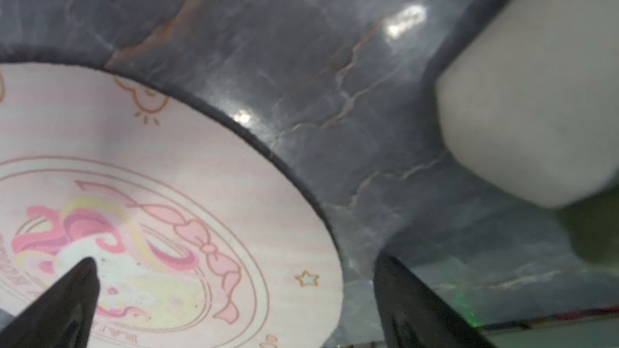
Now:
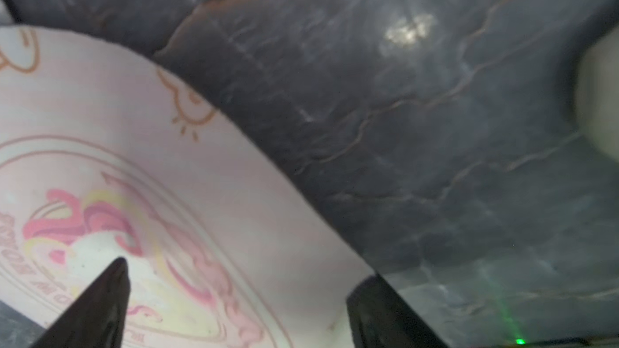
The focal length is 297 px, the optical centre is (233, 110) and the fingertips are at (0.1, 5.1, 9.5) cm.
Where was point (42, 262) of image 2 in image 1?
[34, 273]
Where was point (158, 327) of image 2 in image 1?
[148, 325]
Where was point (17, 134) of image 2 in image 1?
out of view
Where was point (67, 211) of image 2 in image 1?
[48, 224]
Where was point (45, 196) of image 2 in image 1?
[26, 213]
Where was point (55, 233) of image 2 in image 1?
[40, 246]
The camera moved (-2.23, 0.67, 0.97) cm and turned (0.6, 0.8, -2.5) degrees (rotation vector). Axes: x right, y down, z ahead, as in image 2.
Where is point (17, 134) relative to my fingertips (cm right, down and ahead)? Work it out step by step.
In image 1: out of view, so can't triangulate
Estimated depth: about 8.1 cm
Right of the camera = (x - centre x) * depth / focal length = (17 - 233) * 8.1 / 297 = -5.9 cm
Down from the camera = (y - centre y) * depth / focal length = (134 - 110) * 8.1 / 297 = 0.7 cm
From the fingertips = (right, down, depth) - fingertips = (-5.9, 0.7, 8.1) - (0.1, 5.1, 9.5) = (-6.0, -4.4, -1.4) cm
If I closed now, would that point be between the fingertips? no
